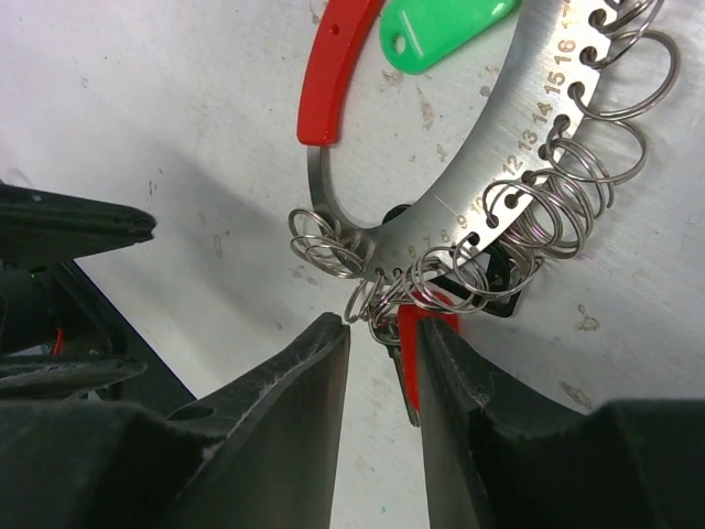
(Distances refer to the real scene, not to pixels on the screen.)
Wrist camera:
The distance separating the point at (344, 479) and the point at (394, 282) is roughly 108mm.
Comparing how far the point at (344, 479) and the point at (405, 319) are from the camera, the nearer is the point at (405, 319).
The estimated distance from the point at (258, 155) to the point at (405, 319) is 95mm.
